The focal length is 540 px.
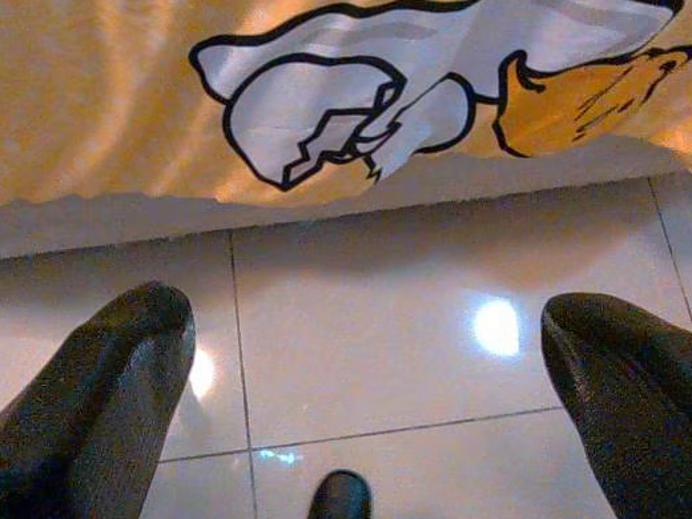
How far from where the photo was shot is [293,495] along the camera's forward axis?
61.1 cm

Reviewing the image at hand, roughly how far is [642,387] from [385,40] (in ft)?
0.800

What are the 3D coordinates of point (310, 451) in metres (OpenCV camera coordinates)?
(-0.044, 0.223, 0.623)

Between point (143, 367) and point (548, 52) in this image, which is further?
point (548, 52)

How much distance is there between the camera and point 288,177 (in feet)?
1.254

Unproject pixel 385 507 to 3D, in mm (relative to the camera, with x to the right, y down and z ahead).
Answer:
(42, 283, 613)

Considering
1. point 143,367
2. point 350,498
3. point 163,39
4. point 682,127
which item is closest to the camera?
point 143,367

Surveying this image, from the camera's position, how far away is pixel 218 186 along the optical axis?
0.395m

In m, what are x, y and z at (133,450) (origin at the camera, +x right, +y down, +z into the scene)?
(-0.030, 0.027, 0.074)

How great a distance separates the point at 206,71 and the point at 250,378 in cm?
43.1

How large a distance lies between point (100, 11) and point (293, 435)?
0.500 meters

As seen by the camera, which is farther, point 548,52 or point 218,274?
point 218,274

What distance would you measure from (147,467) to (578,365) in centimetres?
7.2

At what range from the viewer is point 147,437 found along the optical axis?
0.079 m

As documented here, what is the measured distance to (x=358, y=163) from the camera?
38.1 cm

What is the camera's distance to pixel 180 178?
380 millimetres

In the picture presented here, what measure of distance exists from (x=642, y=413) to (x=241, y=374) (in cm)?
60.3

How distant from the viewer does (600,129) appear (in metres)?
0.426

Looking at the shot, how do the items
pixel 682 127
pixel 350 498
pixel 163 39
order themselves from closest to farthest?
pixel 163 39 < pixel 682 127 < pixel 350 498

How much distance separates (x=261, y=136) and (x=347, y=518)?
18.01 inches

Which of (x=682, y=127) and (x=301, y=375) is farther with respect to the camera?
(x=301, y=375)

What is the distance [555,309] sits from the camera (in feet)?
0.327

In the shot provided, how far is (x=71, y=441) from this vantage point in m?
0.059
